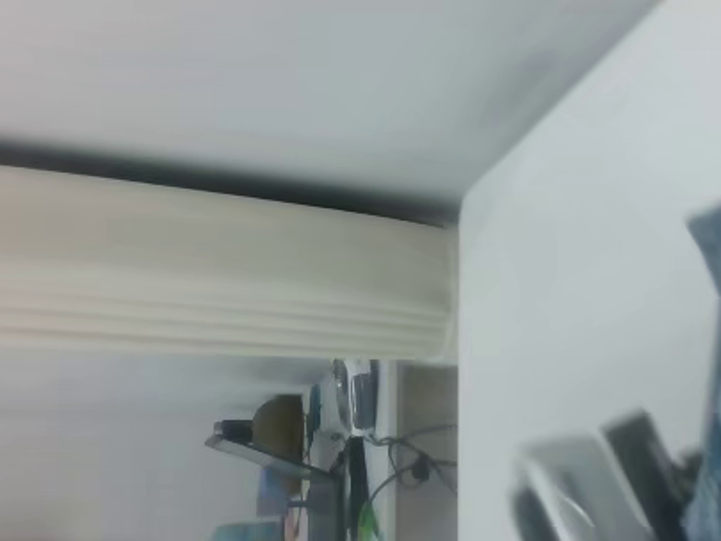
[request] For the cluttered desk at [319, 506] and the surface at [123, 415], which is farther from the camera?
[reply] The surface at [123, 415] is the farther one.
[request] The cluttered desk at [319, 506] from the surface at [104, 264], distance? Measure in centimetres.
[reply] 149.3 centimetres or so.
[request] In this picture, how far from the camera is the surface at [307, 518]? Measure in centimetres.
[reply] Approximately 257.4 centimetres.
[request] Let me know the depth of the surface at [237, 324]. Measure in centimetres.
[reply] Roughly 107.6 centimetres from the viewpoint.
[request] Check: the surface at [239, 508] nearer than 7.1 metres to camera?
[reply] Yes.
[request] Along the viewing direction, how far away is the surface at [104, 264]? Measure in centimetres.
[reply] Roughly 100.5 centimetres.
